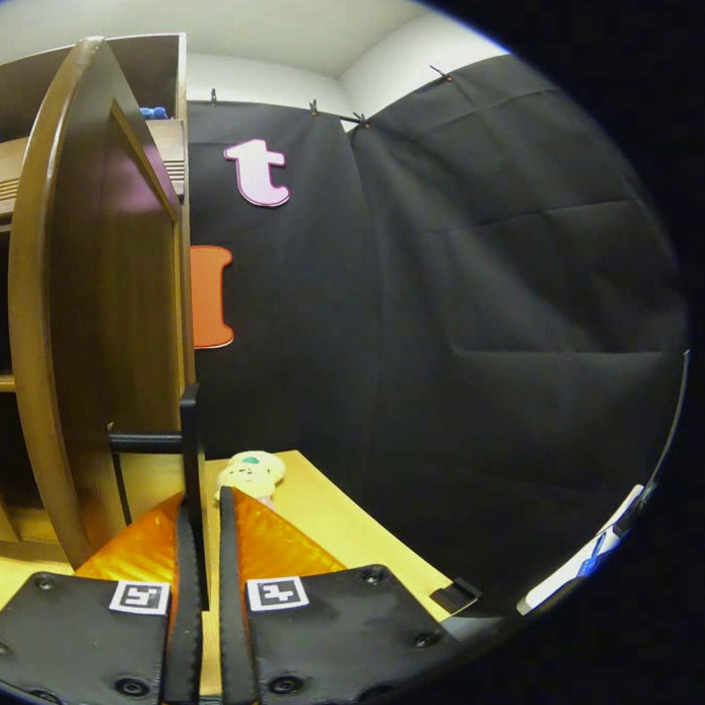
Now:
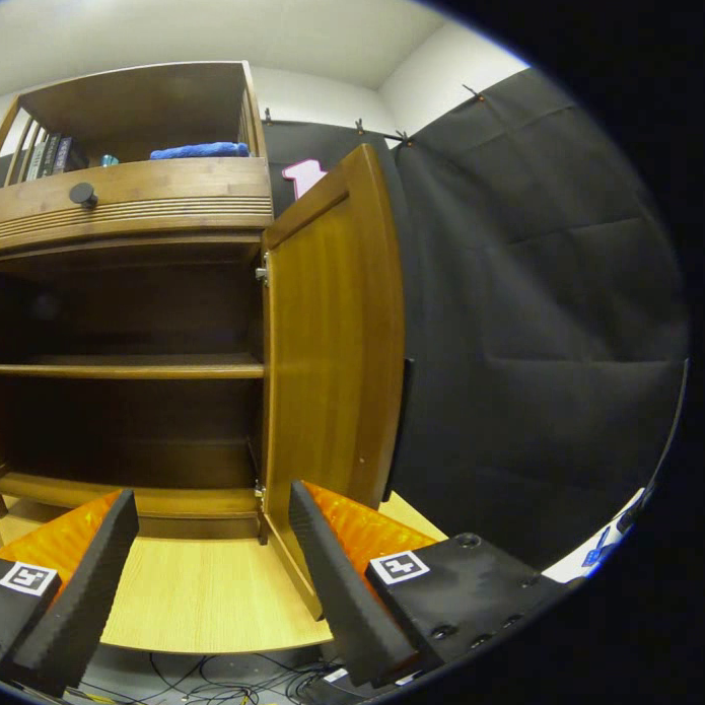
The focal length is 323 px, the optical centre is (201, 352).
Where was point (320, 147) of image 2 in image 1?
[268, 130]
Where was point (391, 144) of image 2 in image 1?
[347, 126]
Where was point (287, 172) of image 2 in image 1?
[229, 152]
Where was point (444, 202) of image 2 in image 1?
[404, 183]
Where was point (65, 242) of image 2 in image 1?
out of view
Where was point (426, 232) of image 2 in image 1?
[383, 216]
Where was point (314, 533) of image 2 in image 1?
on the gripper
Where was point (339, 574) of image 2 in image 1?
on the gripper
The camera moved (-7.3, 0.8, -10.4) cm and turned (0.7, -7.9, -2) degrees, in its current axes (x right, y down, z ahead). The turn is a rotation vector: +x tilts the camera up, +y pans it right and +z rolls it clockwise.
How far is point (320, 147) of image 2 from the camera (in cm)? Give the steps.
Same point in image 1: (268, 130)
Lens distortion: too large to triangulate
Depth by eye: about 94.4 cm
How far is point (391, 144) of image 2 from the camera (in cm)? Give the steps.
Same point in image 1: (347, 126)
Lens distortion: too large to triangulate
Depth by eye: about 94.6 cm
